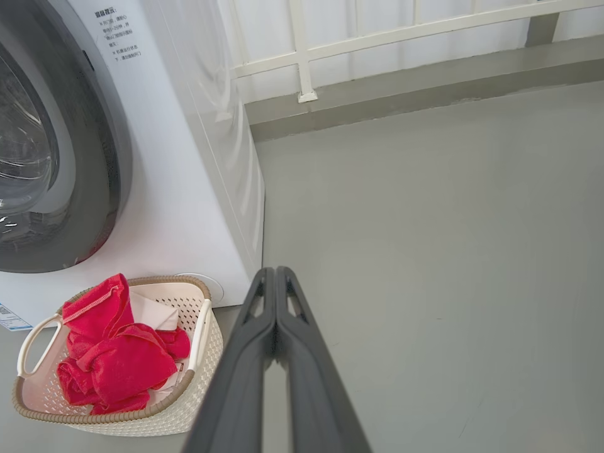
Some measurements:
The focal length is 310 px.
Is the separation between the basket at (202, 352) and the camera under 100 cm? yes
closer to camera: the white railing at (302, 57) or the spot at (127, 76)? the spot at (127, 76)
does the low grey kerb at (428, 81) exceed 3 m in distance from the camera no
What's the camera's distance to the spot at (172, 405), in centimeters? 35.4 cm
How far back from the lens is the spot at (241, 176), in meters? 0.612 m
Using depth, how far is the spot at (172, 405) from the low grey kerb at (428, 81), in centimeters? 129.2 cm
